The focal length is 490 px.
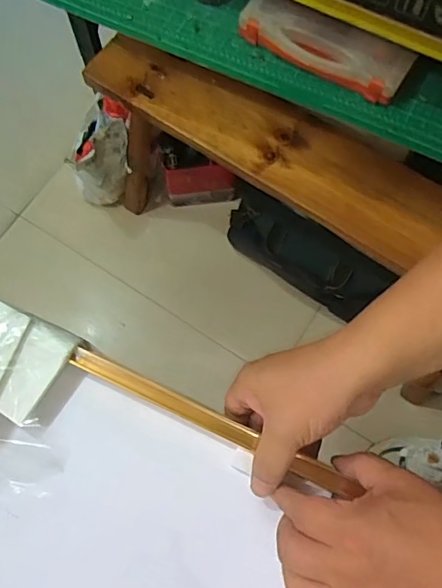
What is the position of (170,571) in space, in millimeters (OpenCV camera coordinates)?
(-39, 217, 377)

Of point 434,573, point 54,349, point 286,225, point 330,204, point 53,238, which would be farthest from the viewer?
point 53,238

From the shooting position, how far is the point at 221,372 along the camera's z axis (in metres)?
1.237

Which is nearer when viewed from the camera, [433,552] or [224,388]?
[433,552]

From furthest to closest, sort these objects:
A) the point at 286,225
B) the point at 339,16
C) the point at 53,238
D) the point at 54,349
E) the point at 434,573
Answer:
the point at 53,238, the point at 286,225, the point at 339,16, the point at 54,349, the point at 434,573

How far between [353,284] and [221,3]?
631 mm

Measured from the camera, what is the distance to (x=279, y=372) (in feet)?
1.173

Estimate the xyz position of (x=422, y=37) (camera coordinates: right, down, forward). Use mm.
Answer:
(256, -328, 660)

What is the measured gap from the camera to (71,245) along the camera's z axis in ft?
4.314

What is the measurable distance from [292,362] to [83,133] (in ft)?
3.194

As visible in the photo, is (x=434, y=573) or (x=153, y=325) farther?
(x=153, y=325)

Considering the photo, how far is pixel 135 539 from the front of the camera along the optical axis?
15.16 inches

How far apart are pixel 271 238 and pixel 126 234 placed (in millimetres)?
409

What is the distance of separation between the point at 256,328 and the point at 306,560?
92.4cm

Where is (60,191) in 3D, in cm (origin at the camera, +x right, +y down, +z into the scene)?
(-46.3, -29.6, 141.2)

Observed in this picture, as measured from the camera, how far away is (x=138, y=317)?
4.065ft

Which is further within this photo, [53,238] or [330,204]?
[53,238]

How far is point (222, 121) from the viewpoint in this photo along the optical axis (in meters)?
0.961

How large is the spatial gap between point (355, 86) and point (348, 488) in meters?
0.598

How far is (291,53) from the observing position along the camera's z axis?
0.763m

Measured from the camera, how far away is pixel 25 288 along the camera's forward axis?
1.223 m

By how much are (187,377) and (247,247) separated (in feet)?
1.183

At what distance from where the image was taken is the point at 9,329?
398 millimetres
